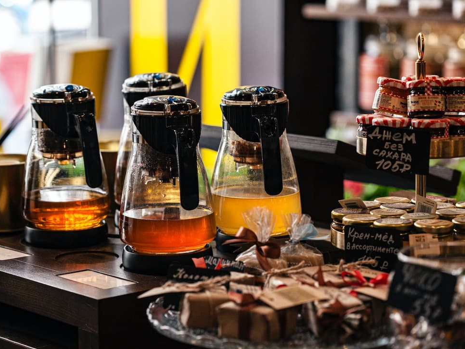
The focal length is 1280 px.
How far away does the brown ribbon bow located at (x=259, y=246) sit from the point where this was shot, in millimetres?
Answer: roughly 1679 millimetres
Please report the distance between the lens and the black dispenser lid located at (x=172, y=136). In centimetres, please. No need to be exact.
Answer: roughly 174 centimetres
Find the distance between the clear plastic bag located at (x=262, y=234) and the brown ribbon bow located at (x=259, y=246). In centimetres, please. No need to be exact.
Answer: roughly 2 centimetres
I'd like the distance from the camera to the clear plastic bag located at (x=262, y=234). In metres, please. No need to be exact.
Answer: roughly 1.69 metres
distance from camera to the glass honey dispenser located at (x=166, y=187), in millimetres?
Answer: roughly 1775 millimetres
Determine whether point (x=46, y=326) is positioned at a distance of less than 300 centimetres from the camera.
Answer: yes
